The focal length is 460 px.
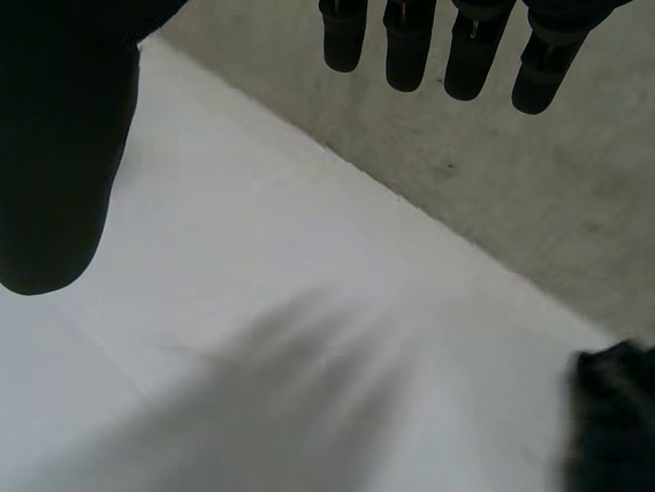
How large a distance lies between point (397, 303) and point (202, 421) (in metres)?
0.210

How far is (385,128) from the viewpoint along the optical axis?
0.676m

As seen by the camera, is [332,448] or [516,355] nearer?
[332,448]

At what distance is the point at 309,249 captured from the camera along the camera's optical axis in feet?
1.222

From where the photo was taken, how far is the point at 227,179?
0.412 meters

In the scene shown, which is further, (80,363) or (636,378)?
(636,378)

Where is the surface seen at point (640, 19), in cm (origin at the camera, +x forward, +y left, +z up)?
(52.1, -35.8, 25.9)

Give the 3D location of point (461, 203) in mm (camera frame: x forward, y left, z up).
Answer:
(650, -190, 61)

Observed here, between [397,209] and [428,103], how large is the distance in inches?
6.35

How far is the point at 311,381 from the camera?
9.58 inches

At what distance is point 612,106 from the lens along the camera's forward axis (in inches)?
21.59

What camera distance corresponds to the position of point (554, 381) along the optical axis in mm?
386

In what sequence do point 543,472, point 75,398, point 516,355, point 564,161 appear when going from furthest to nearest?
point 564,161 > point 516,355 > point 543,472 > point 75,398

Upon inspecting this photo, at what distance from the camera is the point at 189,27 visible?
2.603ft

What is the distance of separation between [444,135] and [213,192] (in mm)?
388

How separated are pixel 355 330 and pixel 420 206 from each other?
404 millimetres

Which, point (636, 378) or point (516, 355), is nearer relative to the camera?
point (636, 378)

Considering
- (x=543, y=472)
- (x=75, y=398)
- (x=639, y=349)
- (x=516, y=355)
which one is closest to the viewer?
(x=75, y=398)

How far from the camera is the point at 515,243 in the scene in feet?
2.062

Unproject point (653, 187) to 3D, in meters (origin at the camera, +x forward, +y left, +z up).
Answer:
(0.547, -0.392, 0.071)

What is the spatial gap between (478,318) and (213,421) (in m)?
0.298

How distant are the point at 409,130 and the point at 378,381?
1.547 ft

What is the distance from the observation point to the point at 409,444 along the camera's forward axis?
0.783ft
